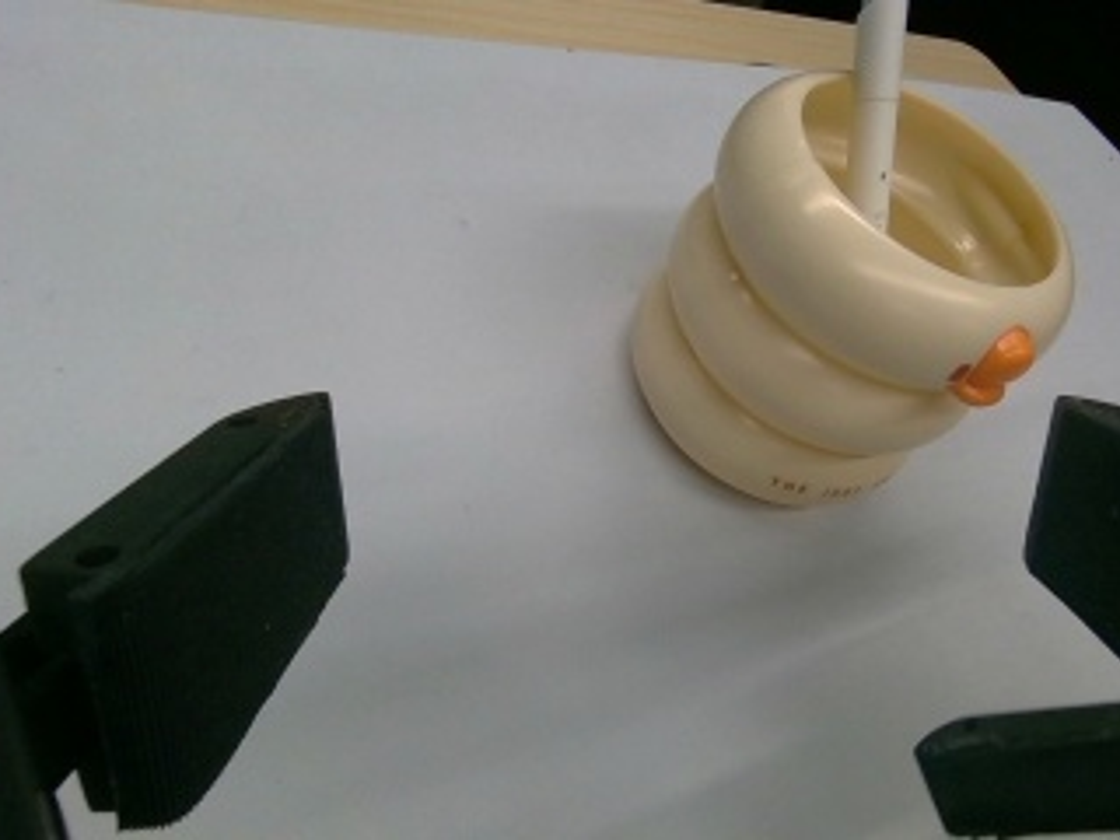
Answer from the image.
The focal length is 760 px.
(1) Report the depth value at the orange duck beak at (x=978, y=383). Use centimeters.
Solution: 18.2 cm, roughly.
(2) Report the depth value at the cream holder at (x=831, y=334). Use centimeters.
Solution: 18.1 cm, roughly.
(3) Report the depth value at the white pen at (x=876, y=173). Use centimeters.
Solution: 21.1 cm, roughly.
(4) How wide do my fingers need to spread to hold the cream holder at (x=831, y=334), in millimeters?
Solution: Maybe 97 mm.
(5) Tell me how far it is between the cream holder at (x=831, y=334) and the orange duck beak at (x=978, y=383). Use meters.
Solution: Looks like 0.037 m.
